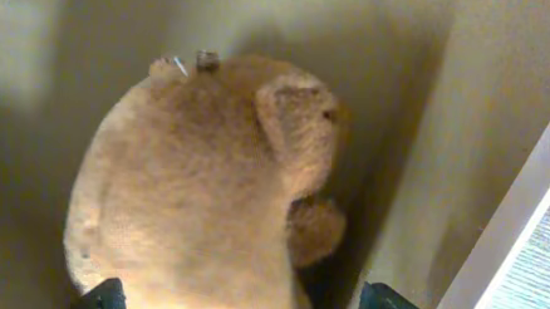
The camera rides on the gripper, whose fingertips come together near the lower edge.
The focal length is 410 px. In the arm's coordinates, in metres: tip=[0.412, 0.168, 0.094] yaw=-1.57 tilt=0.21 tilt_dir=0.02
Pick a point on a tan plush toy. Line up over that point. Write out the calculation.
Tan plush toy: at (199, 217)
Spot straight below the gripper: (248, 234)
Gap right in the image: about -0.015 m
Gap up in the image: about 0.006 m
Image right, in the arm's axes = (cos(yaw), sin(yaw)) = (cos(-1.57), sin(-1.57)) = (0.001, -1.000)
Image up, in the arm's axes = (-sin(yaw), cos(yaw)) = (1.000, 0.001)
Move = gap right * image right + gap up * image up = -0.015 * (0.001, -1.000) + 0.006 * (1.000, 0.001) = (0.006, 0.015) m
New position = tip + move = (0.412, 0.168) + (0.006, 0.015) = (0.418, 0.183) m
Distance to move = sqrt(0.006^2 + 0.015^2) = 0.016 m
Already lined up (within 0.02 m)? 0.016 < 0.02, so yes
